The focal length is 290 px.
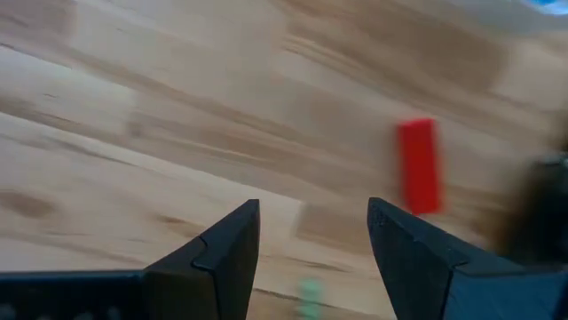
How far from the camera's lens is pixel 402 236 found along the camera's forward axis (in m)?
0.078

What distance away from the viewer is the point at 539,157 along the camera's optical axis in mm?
248

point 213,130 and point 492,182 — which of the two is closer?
point 213,130

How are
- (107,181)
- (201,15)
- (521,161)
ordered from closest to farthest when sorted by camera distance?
1. (201,15)
2. (107,181)
3. (521,161)

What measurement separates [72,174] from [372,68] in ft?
0.796

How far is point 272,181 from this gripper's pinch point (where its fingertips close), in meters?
0.126

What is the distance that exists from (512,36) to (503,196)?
133 millimetres

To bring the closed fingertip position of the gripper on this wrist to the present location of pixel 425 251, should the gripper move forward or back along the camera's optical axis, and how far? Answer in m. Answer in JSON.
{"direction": "back", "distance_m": 0.041}

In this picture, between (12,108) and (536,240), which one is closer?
(12,108)

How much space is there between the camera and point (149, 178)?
223 millimetres

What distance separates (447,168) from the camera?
9.53 inches

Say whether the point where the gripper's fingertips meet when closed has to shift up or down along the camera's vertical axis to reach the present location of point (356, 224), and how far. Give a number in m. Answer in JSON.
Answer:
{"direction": "down", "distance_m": 0.036}

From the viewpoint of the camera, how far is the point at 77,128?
0.210 meters

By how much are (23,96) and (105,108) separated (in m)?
0.055

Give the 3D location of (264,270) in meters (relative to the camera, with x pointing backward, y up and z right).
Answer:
(-0.250, -0.096, -0.022)

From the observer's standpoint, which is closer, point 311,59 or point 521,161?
point 311,59

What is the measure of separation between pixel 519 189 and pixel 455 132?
0.282ft

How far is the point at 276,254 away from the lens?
24.8 cm

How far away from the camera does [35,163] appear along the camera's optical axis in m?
0.213

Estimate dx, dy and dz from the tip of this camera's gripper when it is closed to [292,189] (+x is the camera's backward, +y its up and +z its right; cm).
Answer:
(-12.6, -0.5, -0.8)

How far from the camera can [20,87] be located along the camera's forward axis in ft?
0.658

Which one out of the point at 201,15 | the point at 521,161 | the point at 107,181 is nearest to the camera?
the point at 201,15

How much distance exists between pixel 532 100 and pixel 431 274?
250mm

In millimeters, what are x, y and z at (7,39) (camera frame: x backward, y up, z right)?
(-193, 82, -191)

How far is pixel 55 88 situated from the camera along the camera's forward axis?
0.203 meters

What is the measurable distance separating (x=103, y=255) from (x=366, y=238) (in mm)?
222

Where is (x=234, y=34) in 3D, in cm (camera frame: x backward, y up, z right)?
(-20.4, 9.0, -3.9)
